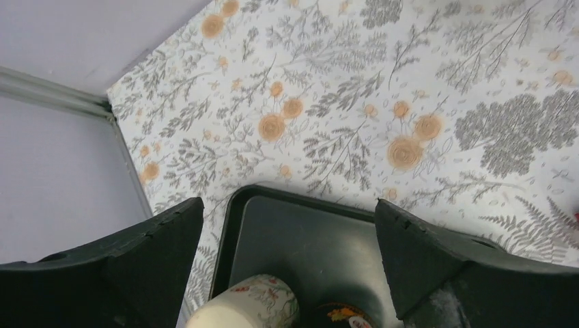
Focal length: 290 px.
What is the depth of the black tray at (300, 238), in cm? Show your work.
True span ≈ 14.8 cm
Edge pixels: (306, 311), (325, 202)
Span in pixels = √((325 − 306)² + (311 − 202)²) = 111 px
Depth = focal length × true span / span in pixels = 290 × 14.8 / 111 = 38.7 cm
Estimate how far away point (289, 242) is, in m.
0.398
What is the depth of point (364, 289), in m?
0.361
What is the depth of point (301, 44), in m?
0.416
